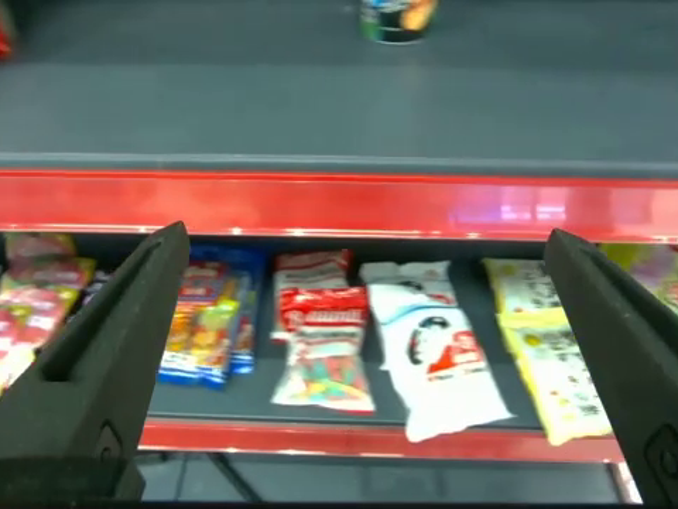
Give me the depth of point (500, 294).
66.0 cm
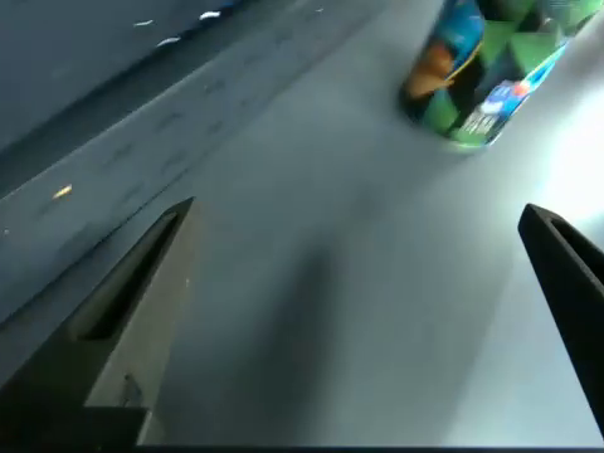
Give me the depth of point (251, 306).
16.7 cm
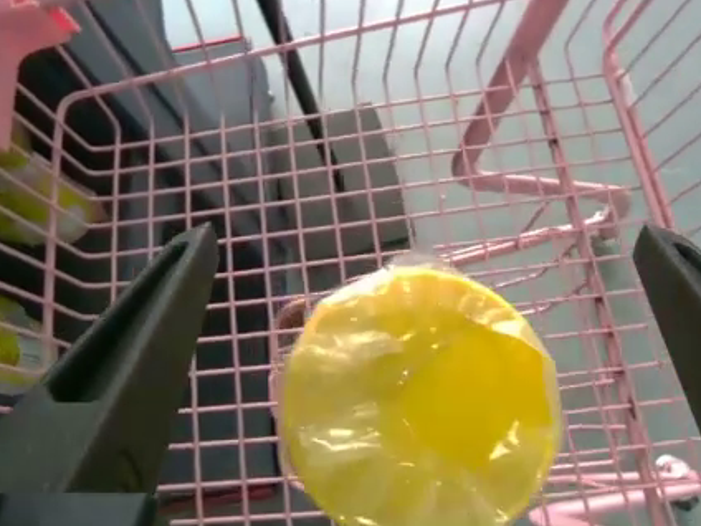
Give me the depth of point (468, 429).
13.3 cm
